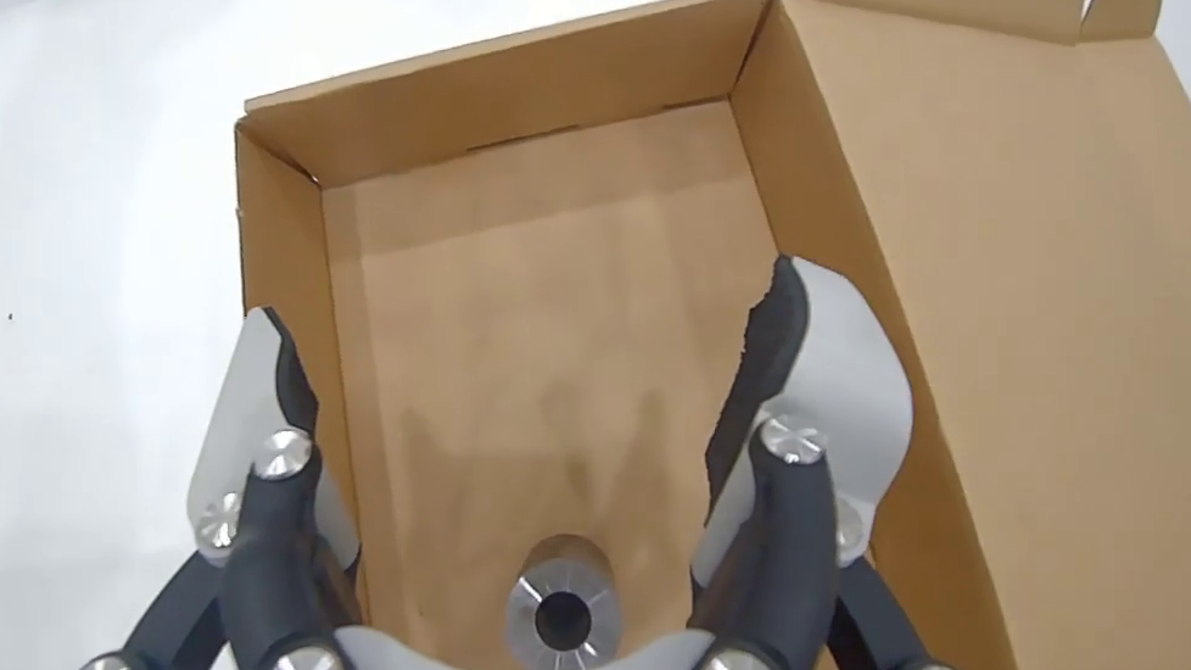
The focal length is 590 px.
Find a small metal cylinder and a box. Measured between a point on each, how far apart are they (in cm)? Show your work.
Small metal cylinder: at (565, 613), depth ≈ 18.6 cm
Box: at (512, 251), depth ≈ 26.9 cm
Difference across the image ≈ 12.4 cm
Depth difference = 26.9 - 18.6 = 8.3 cm
Straight-line distance = √(difference across the image² + depth difference²) = √(12.4² + 8.3²) = 14.9 cm
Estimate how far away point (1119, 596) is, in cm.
17.0
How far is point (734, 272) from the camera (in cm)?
25.6
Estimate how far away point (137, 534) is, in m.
0.26
